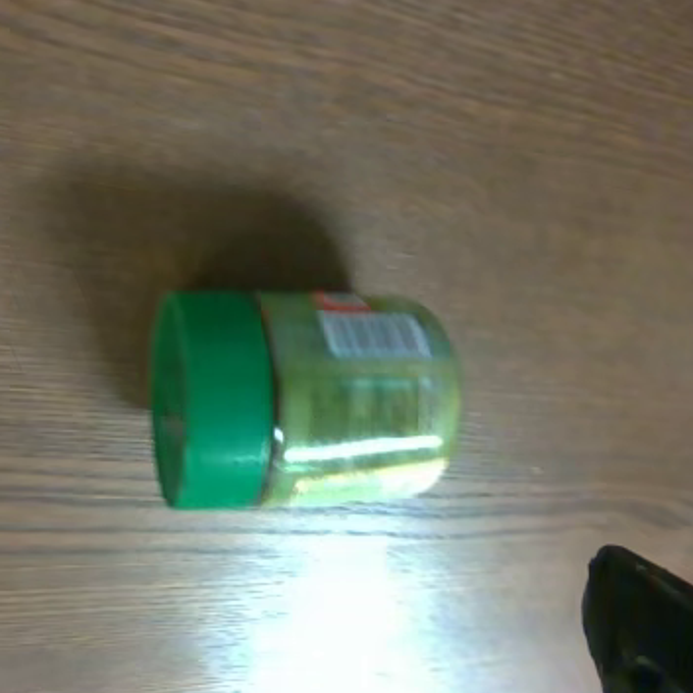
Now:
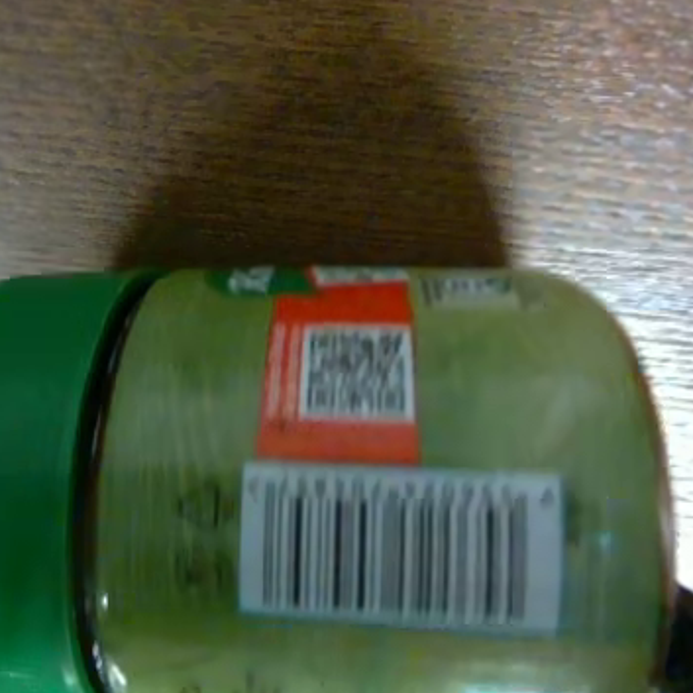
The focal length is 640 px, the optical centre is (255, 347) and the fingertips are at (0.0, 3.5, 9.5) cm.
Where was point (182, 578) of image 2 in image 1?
[317, 412]
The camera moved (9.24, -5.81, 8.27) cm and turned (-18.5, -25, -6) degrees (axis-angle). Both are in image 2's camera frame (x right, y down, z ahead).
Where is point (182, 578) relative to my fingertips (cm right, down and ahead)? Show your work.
In image 1: (317, 412)
Lens distortion: small
With the camera's turn undone = (317, 412) rotated by (18.5, 25, 6) degrees = (642, 217)
Parallax in x = 642 − 182 = 460 px
Pixels from centre = 642 − 255 = 387 px
Depth = (focal length × move right − pixels from centre × move ahead) ÷ parallax = (640 × 9.24 − 387 × 8.27) ÷ 460 = (5913.6 − 3200.49) ÷ 460 = 2713.11 ÷ 460 = 5.9 cm
Right of the camera = (x − centre x) × depth ÷ focal length = (182 − 255) × 5.9 ÷ 640 = -0.7 cm
Down from the camera = (y − centre y) × depth ÷ focal length = (578 − 347) × 5.9 ÷ 640 = 2.1 cm
Offset = (right, down, depth) − fingertips = (-0.7, 2.1, 5.9) − (0.0, 3.5, 9.5) = (-0.7, -1.4, -3.6) cm
Between the fingers? no
